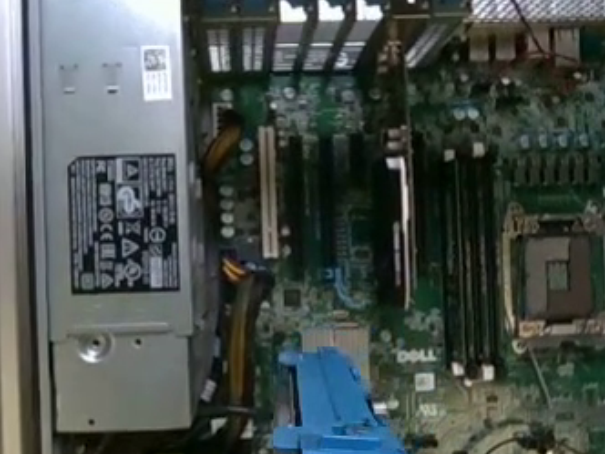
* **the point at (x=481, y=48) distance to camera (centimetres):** 48.7
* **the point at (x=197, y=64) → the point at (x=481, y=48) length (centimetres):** 19.3
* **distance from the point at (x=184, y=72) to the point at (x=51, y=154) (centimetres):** 7.3
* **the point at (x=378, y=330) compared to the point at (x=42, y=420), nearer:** point at (x=42, y=420)
